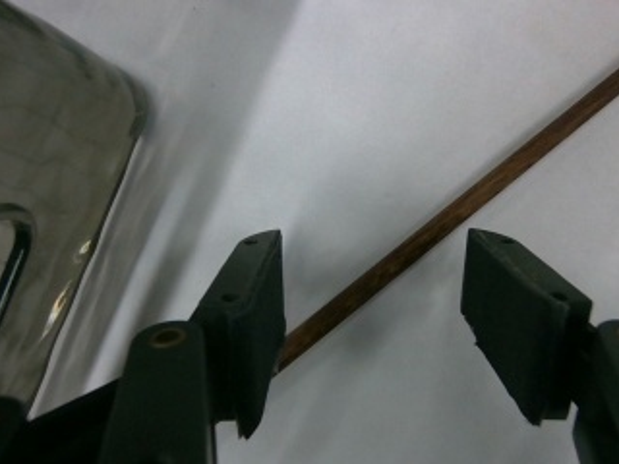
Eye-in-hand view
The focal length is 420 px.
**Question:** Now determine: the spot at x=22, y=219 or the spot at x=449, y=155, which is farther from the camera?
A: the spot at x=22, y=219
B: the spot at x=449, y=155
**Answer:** B

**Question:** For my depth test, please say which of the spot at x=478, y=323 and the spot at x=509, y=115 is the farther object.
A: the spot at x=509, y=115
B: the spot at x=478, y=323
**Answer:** A

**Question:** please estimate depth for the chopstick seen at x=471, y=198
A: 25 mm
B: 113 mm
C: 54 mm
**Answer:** B

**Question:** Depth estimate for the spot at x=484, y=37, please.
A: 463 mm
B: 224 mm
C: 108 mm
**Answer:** C

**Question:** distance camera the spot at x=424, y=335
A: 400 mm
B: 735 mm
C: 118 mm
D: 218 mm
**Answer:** C

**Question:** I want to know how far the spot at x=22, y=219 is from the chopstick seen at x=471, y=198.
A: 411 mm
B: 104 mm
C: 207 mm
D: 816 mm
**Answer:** B

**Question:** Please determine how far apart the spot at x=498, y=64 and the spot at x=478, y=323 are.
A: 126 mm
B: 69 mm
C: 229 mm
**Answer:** B

